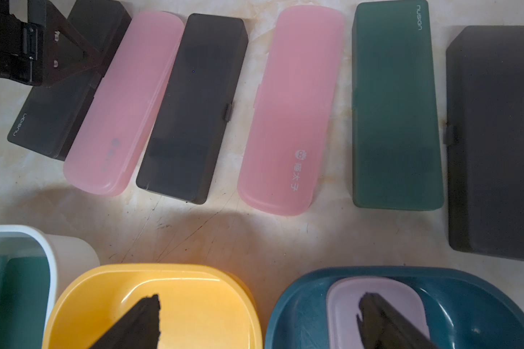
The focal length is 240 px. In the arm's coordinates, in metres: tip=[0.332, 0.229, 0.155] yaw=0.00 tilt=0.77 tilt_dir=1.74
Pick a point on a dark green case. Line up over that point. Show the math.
Dark green case: pixel (397, 164)
Spot straight below the gripper: (280, 291)
Offset right in the image ≈ 0.105 m
Offset up in the image ≈ 0.098 m
Image right, in the arm's axes = (cos(yaw), sin(yaw)) = (cos(0.00), sin(0.00)) = (1.000, 0.000)
Image up, in the arm's axes = (-sin(yaw), cos(yaw)) = (0.000, 1.000)
Move = offset right × image right + offset up × image up = 0.105 × (1.000, 0.000) + 0.098 × (0.000, 1.000) = (0.105, 0.098) m
New position = tip + move = (0.332, 0.229) + (0.105, 0.098) = (0.437, 0.327) m
Distance to move = √(0.105² + 0.098²) = 0.144 m
Lined up already (within 0.02 m)? 0.144 ≥ 0.02, so no
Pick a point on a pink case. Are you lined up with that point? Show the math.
Pink case: pixel (282, 159)
Spot straight below the gripper: (280, 291)
Offset right in the image ≈ 0.000 m
Offset up in the image ≈ 0.109 m
Image right, in the arm's axes = (cos(yaw), sin(yaw)) = (cos(0.00), sin(0.00)) = (1.000, 0.000)
Image up, in the arm's axes = (-sin(yaw), cos(yaw)) = (0.000, 1.000)
Move = offset right × image right + offset up × image up = 0.000 × (1.000, 0.000) + 0.109 × (0.000, 1.000) = (0.000, 0.109) m
New position = tip + move = (0.332, 0.229) + (0.000, 0.109) = (0.332, 0.338) m
Distance to move = √(0.000² + 0.109²) = 0.109 m
Lined up (within 0.02 m)? 0.109 ≥ 0.02, so no
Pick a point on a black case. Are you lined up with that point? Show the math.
Black case: pixel (503, 165)
Spot straight below the gripper: (280, 291)
Offset right in the image ≈ 0.188 m
Offset up in the image ≈ 0.093 m
Image right, in the arm's axes = (cos(yaw), sin(yaw)) = (cos(0.00), sin(0.00)) = (1.000, 0.000)
Image up, in the arm's axes = (-sin(yaw), cos(yaw)) = (0.000, 1.000)
Move = offset right × image right + offset up × image up = 0.188 × (1.000, 0.000) + 0.093 × (0.000, 1.000) = (0.188, 0.093) m
New position = tip + move = (0.332, 0.229) + (0.188, 0.093) = (0.520, 0.322) m
Distance to move = √(0.188² + 0.093²) = 0.210 m
Lined up (within 0.02 m)? 0.210 ≥ 0.02, so no
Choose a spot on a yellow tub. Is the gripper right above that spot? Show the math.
Yellow tub: pixel (210, 341)
Spot straight below the gripper: (280, 291)
Offset right in the image ≈ -0.071 m
Offset up in the image ≈ -0.050 m
Image right, in the arm's axes = (cos(yaw), sin(yaw)) = (cos(0.00), sin(0.00)) = (1.000, 0.000)
Image up, in the arm's axes = (-sin(yaw), cos(yaw)) = (0.000, 1.000)
Move = offset right × image right + offset up × image up = -0.071 × (1.000, 0.000) + (-0.050) × (0.000, 1.000) = (-0.071, -0.050) m
New position = tip + move = (0.332, 0.229) + (-0.071, -0.050) = (0.261, 0.179) m
Distance to move = √((-0.071)² + (-0.050)²) = 0.087 m
Lined up (within 0.02 m)? 0.087 ≥ 0.02, so no
